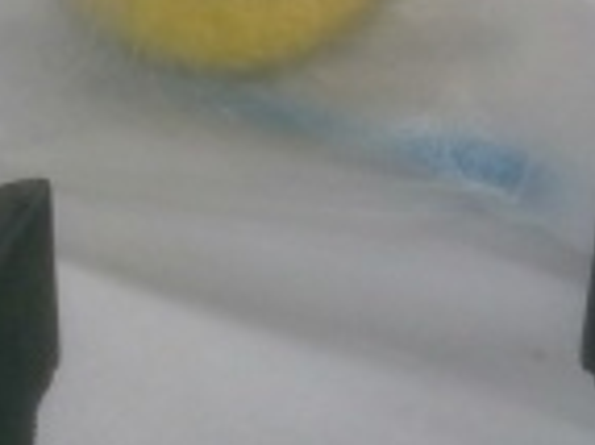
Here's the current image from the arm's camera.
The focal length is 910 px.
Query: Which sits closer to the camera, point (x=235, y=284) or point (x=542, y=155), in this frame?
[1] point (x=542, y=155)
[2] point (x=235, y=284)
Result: 2
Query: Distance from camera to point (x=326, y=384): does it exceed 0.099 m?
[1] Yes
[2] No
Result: 1
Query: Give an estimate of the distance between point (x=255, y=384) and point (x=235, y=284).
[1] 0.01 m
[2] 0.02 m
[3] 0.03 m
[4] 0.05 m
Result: 3
